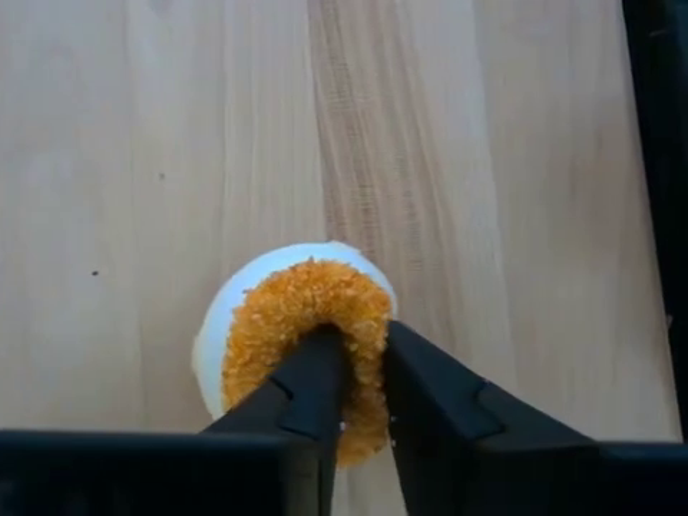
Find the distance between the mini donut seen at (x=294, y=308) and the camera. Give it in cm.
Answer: 9.0 cm.
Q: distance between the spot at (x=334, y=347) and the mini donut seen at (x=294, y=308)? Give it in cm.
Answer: 1.1 cm.
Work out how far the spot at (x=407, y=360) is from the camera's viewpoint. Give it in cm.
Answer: 8.3 cm.
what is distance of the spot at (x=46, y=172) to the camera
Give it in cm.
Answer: 10.1 cm.
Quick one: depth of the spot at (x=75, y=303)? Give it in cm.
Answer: 9.9 cm.
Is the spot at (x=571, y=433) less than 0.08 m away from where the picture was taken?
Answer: Yes.
